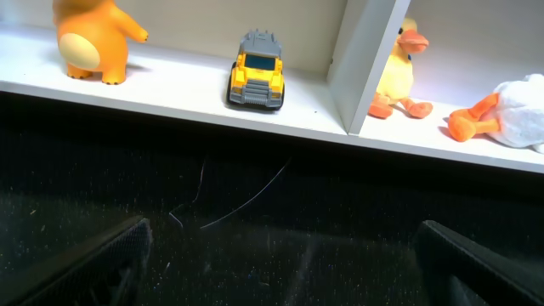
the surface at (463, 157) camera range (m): 0.322
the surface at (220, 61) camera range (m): 0.444
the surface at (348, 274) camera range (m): 0.263
